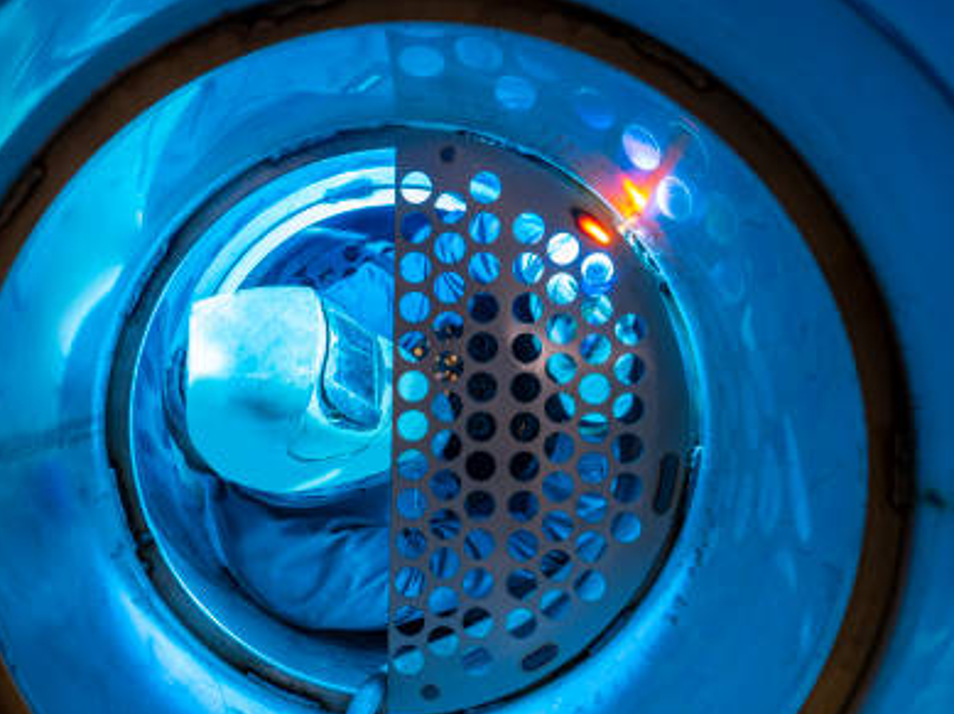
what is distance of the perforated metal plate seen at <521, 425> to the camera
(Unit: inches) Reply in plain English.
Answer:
From where the picture was taken, the perforated metal plate seen at <521, 425> is about 76.1 in away.
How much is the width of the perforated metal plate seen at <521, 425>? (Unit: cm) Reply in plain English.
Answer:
The width across the perforated metal plate seen at <521, 425> works out to 36.7 cm.
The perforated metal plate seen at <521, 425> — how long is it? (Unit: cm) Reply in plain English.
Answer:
The true length of the perforated metal plate seen at <521, 425>, not its pixel size, is 66.0 cm.
